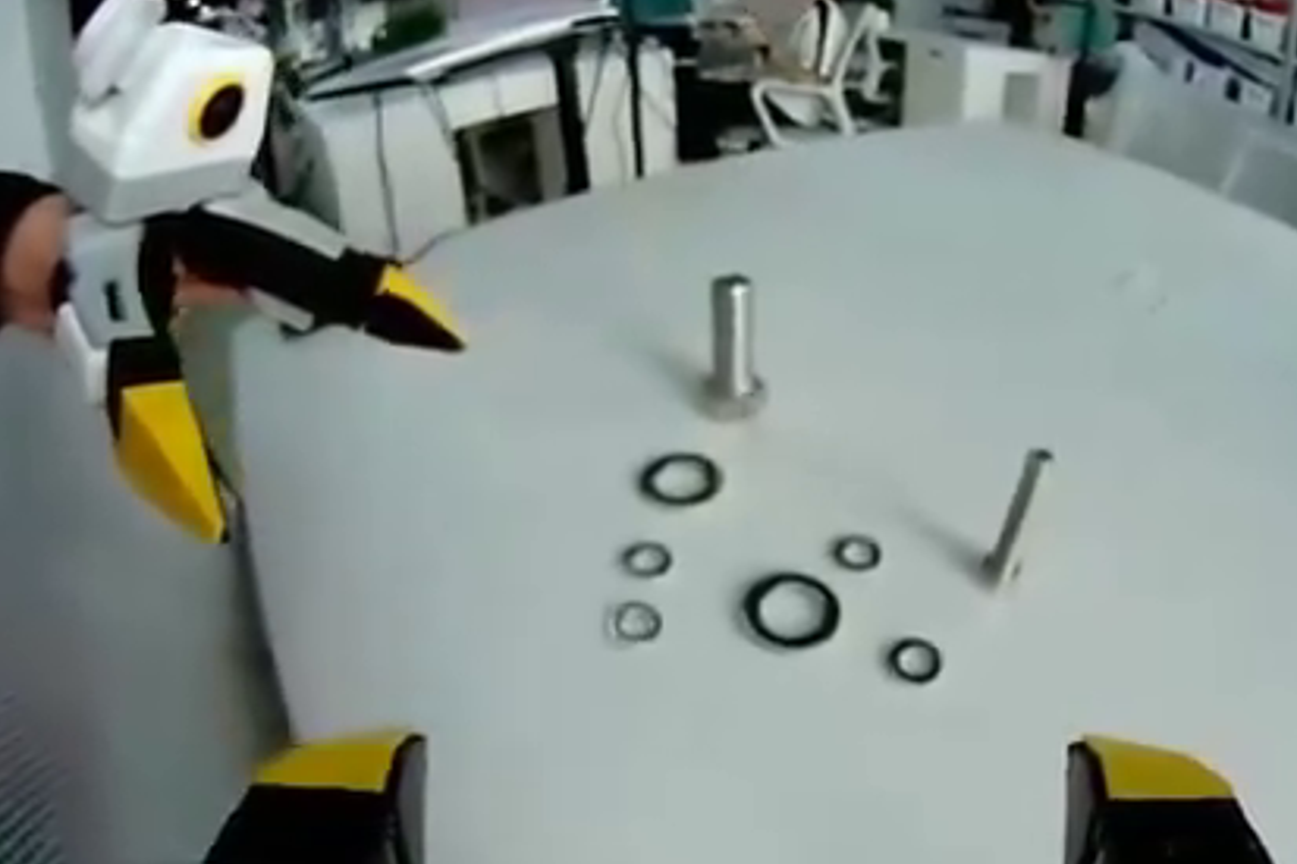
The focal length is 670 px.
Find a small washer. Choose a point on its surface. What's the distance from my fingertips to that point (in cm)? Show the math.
Where the fingertips would meet: pixel (736, 761), depth: about 12.5 cm
Small washer: pixel (770, 585), depth: about 23.7 cm
Ahead = object depth - fingertip depth = 23.7 - 12.5 = 11.2 cm
Right of the fingertips: about 1.5 cm
Down from the fingertips: about -1.5 cm
Straight-line distance = sqrt(ahead^2 + right^2 + down^2) = sqrt(11.2^2 + 1.5^2 + (-1.5)^2) = 11.4 cm
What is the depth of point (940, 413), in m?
0.316
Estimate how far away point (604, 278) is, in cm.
44.6
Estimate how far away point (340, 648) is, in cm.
21.6
